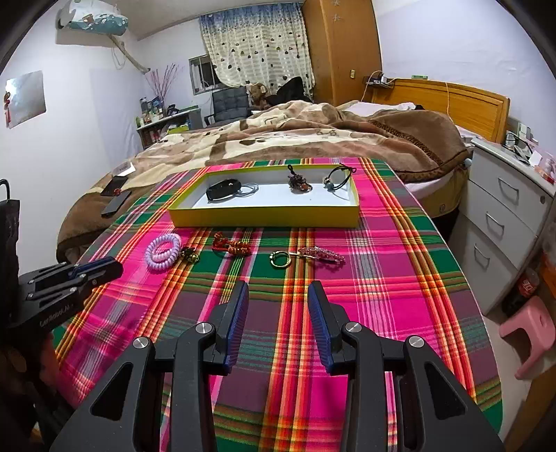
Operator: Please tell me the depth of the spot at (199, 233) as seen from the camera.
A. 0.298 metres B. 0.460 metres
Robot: A
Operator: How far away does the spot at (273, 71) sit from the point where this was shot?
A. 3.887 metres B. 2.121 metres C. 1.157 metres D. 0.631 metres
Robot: B
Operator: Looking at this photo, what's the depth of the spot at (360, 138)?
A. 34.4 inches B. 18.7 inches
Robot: A
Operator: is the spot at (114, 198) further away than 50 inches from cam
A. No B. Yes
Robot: A
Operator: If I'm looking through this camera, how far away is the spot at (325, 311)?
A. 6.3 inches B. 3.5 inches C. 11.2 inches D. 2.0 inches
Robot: B
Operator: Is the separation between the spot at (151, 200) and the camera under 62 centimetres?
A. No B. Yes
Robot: B
